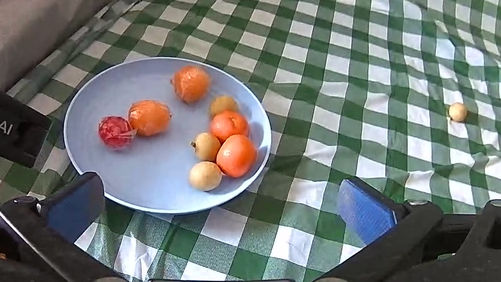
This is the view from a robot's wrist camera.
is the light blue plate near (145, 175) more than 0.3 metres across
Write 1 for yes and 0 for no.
0
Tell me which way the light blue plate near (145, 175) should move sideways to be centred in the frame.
right
